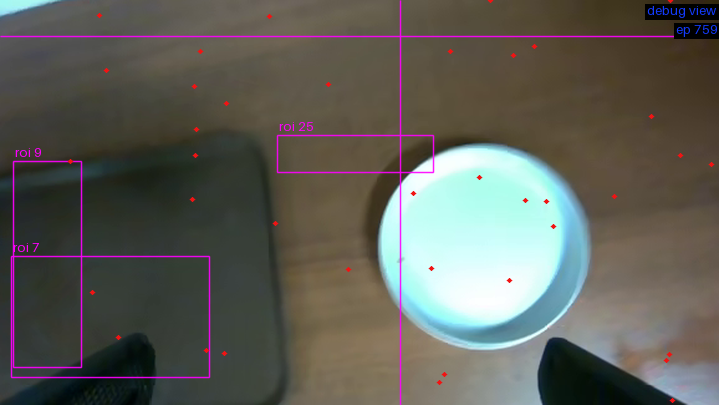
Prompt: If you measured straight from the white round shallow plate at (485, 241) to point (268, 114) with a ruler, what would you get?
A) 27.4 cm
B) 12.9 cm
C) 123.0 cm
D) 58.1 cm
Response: A) 27.4 cm

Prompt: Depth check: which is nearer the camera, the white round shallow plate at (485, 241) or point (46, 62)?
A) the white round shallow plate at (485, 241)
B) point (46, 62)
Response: A) the white round shallow plate at (485, 241)

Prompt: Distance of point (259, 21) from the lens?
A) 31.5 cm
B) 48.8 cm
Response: B) 48.8 cm

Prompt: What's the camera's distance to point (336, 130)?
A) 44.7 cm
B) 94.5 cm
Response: A) 44.7 cm

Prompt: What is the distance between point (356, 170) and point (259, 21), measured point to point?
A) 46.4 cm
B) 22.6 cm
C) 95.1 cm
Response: B) 22.6 cm

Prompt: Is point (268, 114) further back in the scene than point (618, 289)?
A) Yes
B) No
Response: A) Yes

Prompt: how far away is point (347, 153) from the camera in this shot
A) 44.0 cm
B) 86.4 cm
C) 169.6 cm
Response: A) 44.0 cm

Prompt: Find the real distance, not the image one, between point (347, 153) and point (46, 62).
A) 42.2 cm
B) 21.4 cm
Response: A) 42.2 cm

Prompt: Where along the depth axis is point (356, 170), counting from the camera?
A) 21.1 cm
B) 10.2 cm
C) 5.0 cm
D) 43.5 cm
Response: D) 43.5 cm

